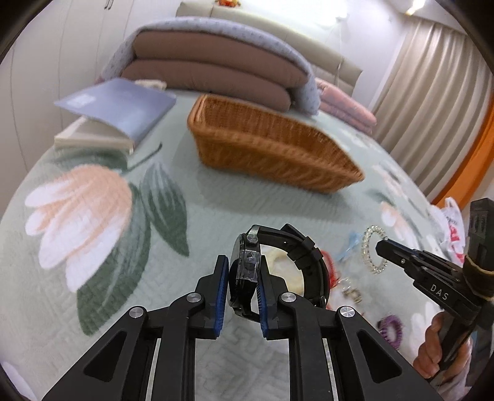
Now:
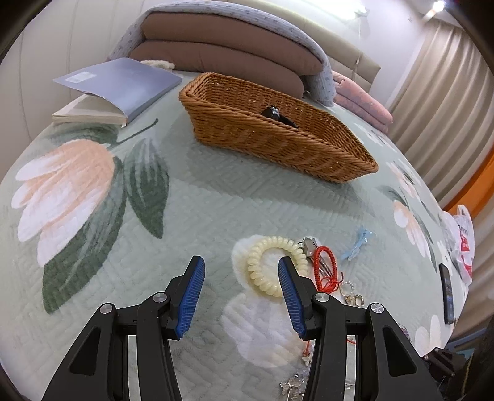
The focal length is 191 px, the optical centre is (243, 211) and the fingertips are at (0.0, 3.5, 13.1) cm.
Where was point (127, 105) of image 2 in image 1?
[132, 130]
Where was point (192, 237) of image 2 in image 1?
[214, 252]
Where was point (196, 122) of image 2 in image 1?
[203, 149]
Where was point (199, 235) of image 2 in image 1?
[220, 250]
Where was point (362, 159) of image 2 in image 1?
[349, 170]
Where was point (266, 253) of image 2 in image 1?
[276, 261]
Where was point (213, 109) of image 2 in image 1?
[221, 138]
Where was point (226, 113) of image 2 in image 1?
[232, 142]
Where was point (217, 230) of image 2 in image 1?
[234, 245]
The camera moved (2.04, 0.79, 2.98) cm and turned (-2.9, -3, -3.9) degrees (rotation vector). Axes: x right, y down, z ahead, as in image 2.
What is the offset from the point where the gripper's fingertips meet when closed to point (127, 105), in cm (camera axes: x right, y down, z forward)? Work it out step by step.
Same point in image 1: (132, 130)
Lens distortion: too large to triangulate
Depth by eye ≈ 20.8 cm
Right of the camera ≈ -16.7 cm
Down from the camera ≈ -15.4 cm
From the fingertips = (right, down, depth) - fingertips = (-16.7, -15.4, 20.8) - (0.0, 3.5, 13.1) = (-16.7, -18.9, 7.7) cm
Is that point where the fingertips would close? no
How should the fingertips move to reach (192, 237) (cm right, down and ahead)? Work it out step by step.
Same point in image 1: (214, 252)
Lens distortion: small
With the camera's turn undone = (214, 252) rotated by (2.9, 3, 3.9) degrees = (222, 240)
Parallax in x = 222 - 192 = 30 px
Pixels from centre = 222 - 243 = -21 px
Depth = (focal length * move right - pixels from centre * move ahead) / parallax = (191 * 2.04 - (-21) * 2.98) / 30 = (389.64 - (-62.58)) / 30 = 452.22 / 30 = 15.1 cm
Right of the camera ≈ -4.2 cm
Down from the camera ≈ 2.1 cm
From the fingertips = (right, down, depth) - fingertips = (-4.2, 2.1, 15.1) - (0.0, 3.5, 13.1) = (-4.2, -1.4, 2.0) cm
Is that point where the fingertips would close? no
